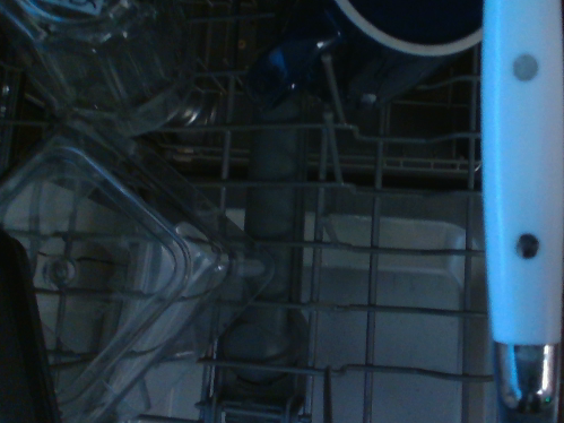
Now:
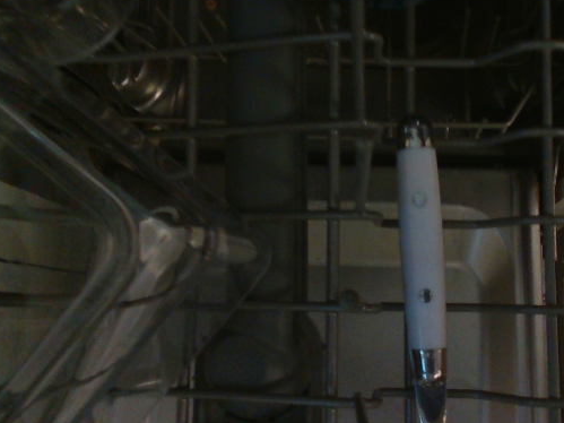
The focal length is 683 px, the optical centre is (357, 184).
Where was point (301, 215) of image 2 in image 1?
[298, 244]
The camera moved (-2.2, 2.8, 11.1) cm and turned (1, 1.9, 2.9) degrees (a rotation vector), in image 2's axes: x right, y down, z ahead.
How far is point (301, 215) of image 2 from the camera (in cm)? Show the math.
Match in image 1: (298, 244)
Lens distortion: small
With the camera's turn undone = (298, 244) rotated by (-1, -1.9, -2.9) degrees = (278, 260)
Disparity in y = 260 - 215 = 45 px
Pixels from centre = 260 - 184 = 76 px
Depth = (focal length · move down - pixels from centre · move ahead) / disparity = (683 · 2.8 - 76 · 11.1) / 45 = (1912.4 - 843.6) / 45 = 1068.8 / 45 = 23.8 cm
